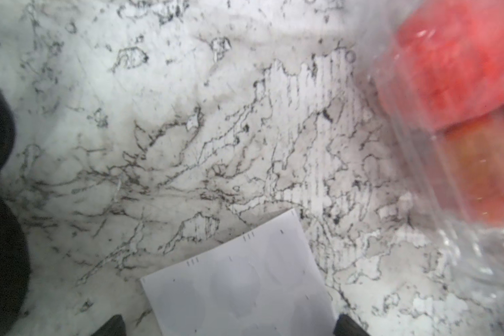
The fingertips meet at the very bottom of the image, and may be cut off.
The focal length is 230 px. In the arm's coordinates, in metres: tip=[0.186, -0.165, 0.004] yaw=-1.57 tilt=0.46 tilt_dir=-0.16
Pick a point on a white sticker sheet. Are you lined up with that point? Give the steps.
White sticker sheet: pixel (244, 308)
Going straight down, the gripper lands at: (226, 324)
Error right in the picture ≈ 0.008 m
Error up in the picture ≈ 0.007 m
Picture right, in the arm's axes = (cos(yaw), sin(yaw)) = (cos(-1.57), sin(-1.57)) = (0.001, -1.000)
Picture up, in the arm's axes = (-sin(yaw), cos(yaw)) = (1.000, 0.001)
Move = error right · picture right + error up · picture up = 0.008 · (0.001, -1.000) + 0.007 · (1.000, 0.001) = (0.007, -0.008) m
New position = tip + move = (0.186, -0.165) + (0.007, -0.008) = (0.193, -0.173) m
Length of the move = √(0.007² + (-0.008)²) = 0.011 m
Lined up (within 0.02 m)? 0.011 < 0.02, so yes
